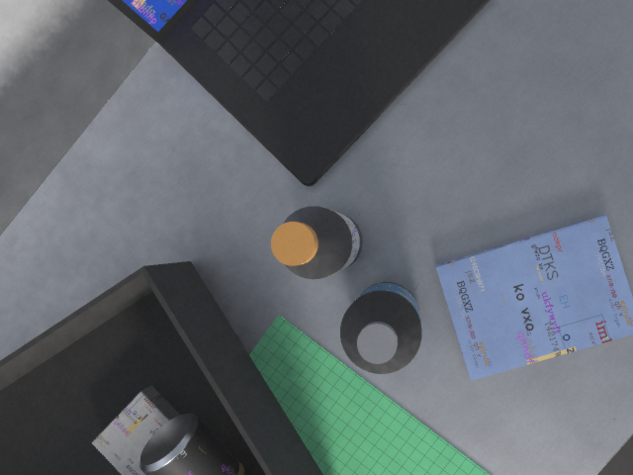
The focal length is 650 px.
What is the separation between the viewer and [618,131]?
629 mm

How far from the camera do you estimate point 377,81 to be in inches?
25.66

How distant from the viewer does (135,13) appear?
2.115ft

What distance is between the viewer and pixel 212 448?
0.61m

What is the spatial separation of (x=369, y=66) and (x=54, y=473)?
54.0cm

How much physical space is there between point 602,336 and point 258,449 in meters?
0.34

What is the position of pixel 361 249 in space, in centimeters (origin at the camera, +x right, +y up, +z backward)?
(4.6, -1.3, -66.5)

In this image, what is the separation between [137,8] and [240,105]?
0.13 meters

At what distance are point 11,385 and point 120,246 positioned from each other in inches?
7.50

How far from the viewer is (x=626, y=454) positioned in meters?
1.35

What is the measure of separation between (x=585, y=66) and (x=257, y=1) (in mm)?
336

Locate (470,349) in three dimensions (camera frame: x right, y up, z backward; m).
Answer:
(0.152, -0.111, -0.635)

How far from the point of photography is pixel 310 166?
662 mm

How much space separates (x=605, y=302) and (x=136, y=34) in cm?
67.8

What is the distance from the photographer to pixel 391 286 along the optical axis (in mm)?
607

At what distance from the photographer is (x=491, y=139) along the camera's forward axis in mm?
647

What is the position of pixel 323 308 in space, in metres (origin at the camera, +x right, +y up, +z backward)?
(0.008, -0.073, -0.672)

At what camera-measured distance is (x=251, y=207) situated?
2.241ft
